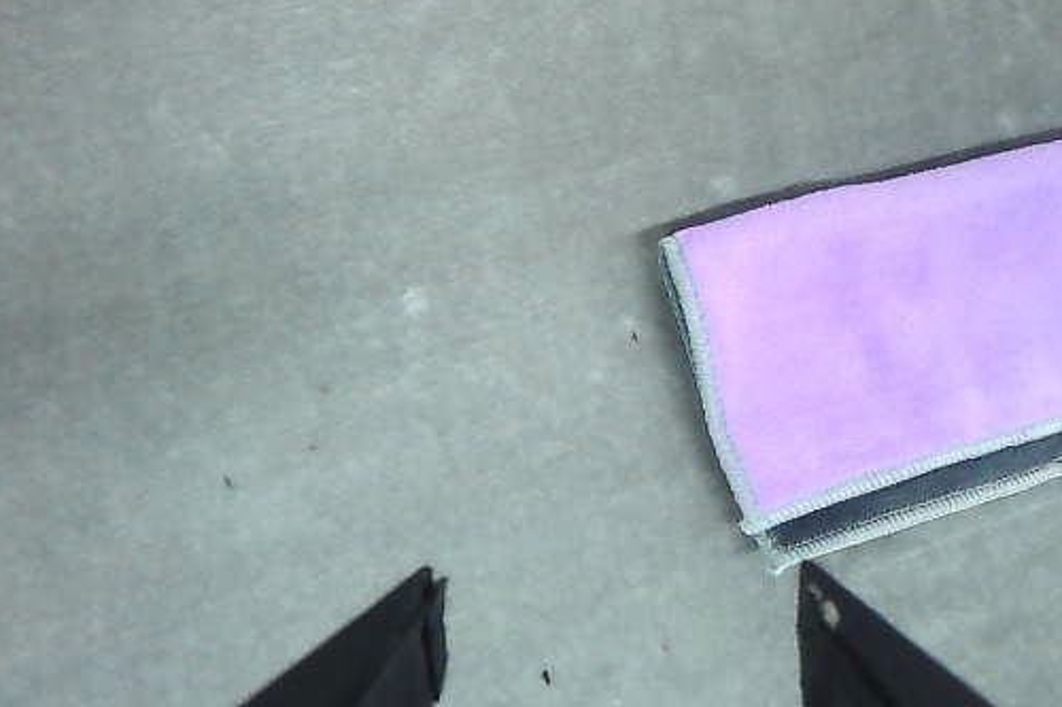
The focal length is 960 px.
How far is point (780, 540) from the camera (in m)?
0.349
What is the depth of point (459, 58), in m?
0.359
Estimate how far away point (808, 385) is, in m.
0.358
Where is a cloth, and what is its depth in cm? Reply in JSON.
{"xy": [1018, 304], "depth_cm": 38.6}
